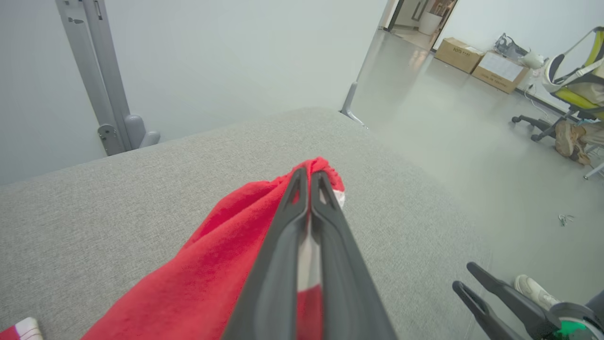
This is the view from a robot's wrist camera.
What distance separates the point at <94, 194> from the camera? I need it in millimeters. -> 244 mm
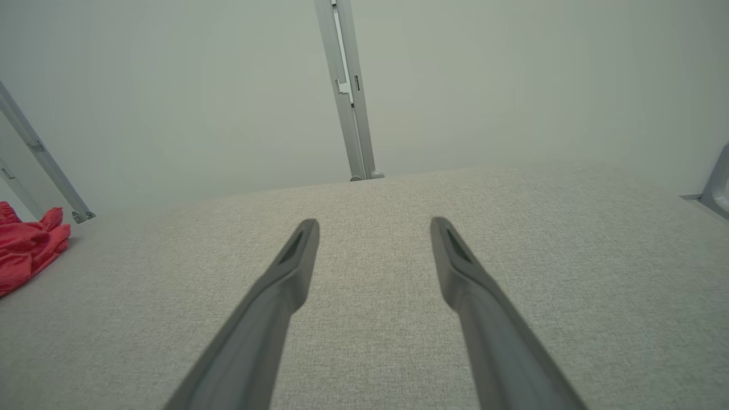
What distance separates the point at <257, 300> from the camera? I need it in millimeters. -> 74 mm
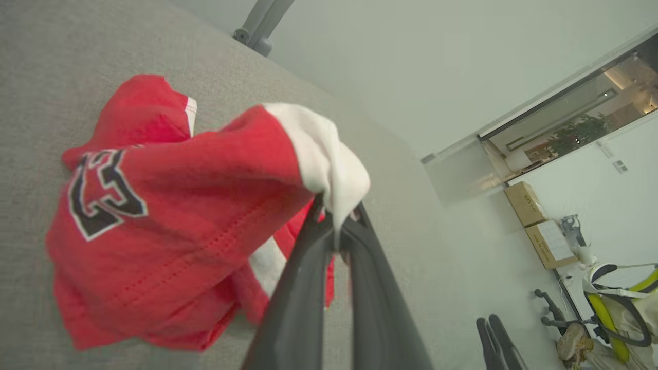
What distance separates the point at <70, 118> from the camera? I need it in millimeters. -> 168 mm
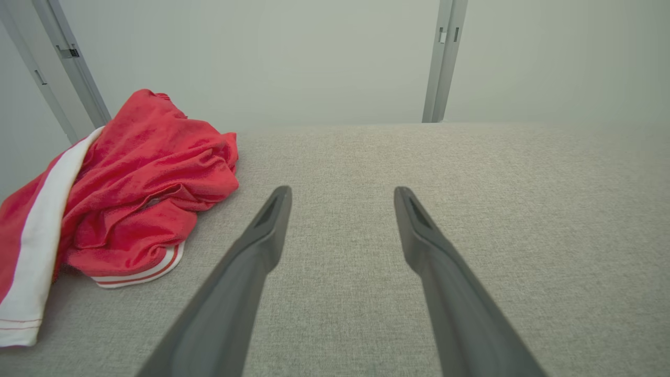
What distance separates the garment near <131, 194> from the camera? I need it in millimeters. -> 197 mm
